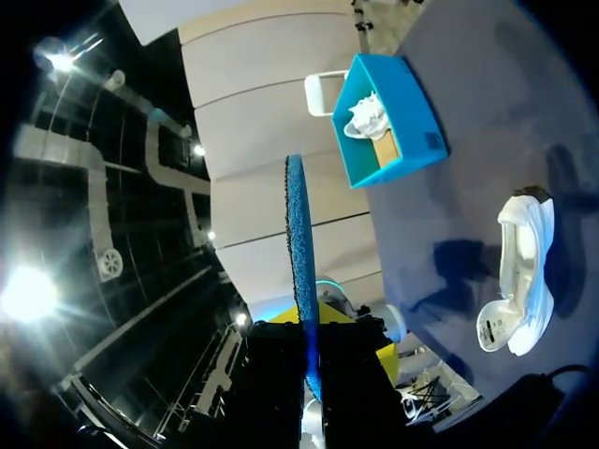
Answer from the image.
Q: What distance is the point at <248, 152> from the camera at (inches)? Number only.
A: 69.4
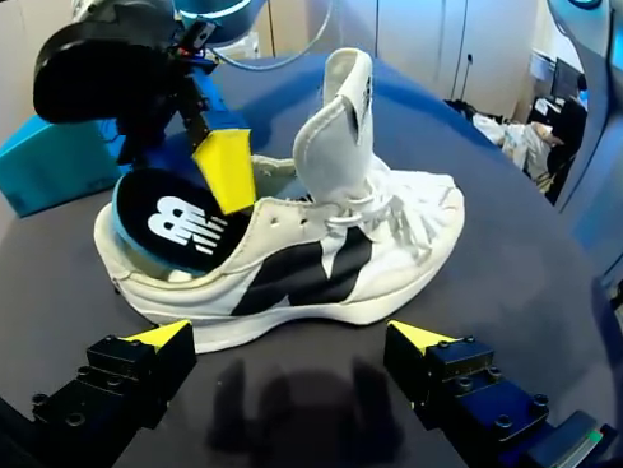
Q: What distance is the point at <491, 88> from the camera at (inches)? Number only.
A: 74.9
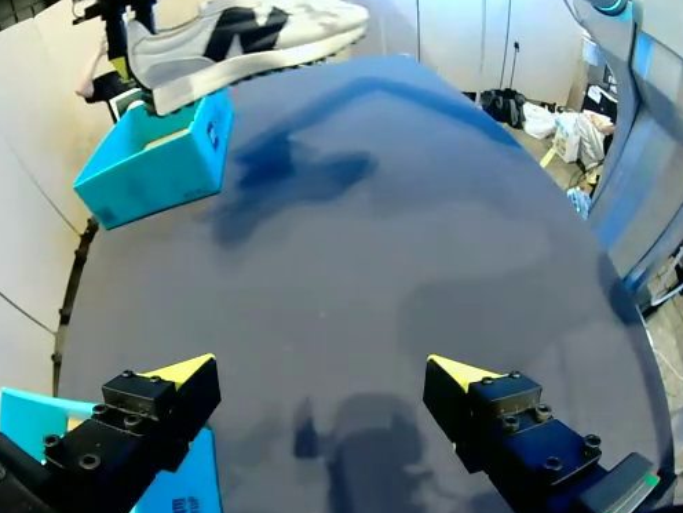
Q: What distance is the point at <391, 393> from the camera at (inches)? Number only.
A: 11.3
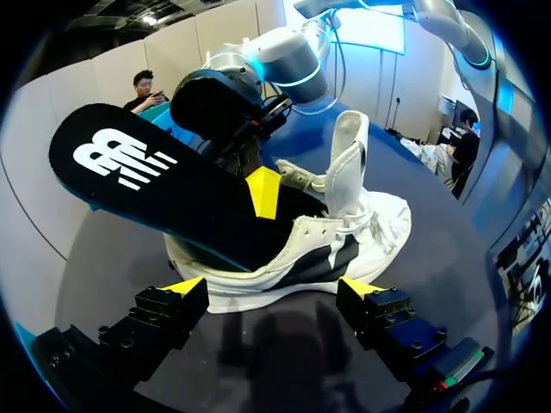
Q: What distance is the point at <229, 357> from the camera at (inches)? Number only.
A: 5.6
